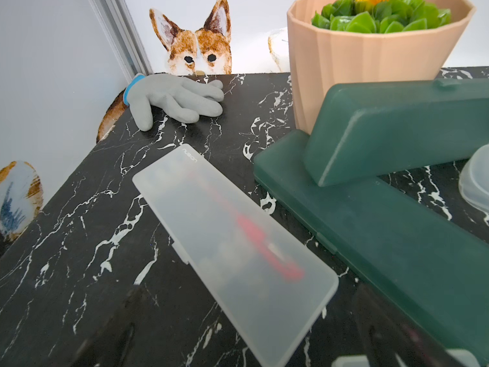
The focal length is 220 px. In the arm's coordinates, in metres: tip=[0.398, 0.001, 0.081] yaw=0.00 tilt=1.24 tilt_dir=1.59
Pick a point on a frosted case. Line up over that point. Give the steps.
Frosted case: pixel (234, 249)
Going straight down, the gripper lands at: (257, 323)
Gap right in the image ≈ -0.017 m
Gap up in the image ≈ 0.045 m
Image right, in the arm's axes = (cos(yaw), sin(yaw)) = (cos(0.00), sin(0.00)) = (1.000, 0.000)
Image up, in the arm's axes = (-sin(yaw), cos(yaw)) = (0.000, 1.000)
Move = gap right · image right + gap up · image up = -0.017 · (1.000, 0.000) + 0.045 · (0.000, 1.000) = (-0.017, 0.045) m
Goal = tip + move = (0.398, 0.001) + (-0.017, 0.045) = (0.381, 0.046) m
Distance to move = √((-0.017)² + 0.045²) = 0.048 m
Lined up before the move (within 0.02 m)? 0.048 ≥ 0.02, so no
